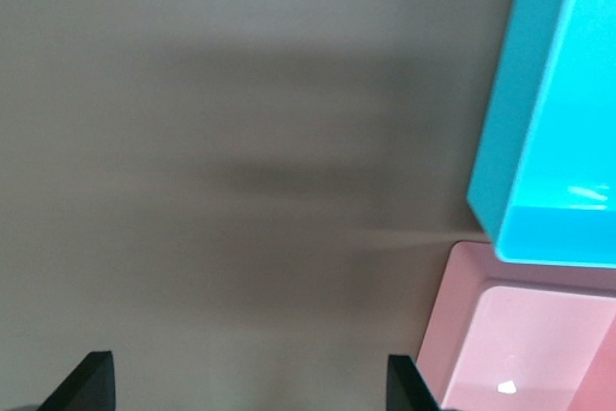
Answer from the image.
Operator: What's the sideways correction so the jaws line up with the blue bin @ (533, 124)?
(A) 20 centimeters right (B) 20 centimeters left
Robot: A
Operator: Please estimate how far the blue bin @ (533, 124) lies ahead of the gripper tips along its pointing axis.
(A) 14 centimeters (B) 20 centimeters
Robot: B
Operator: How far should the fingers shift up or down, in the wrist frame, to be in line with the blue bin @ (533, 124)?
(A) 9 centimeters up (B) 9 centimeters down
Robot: A
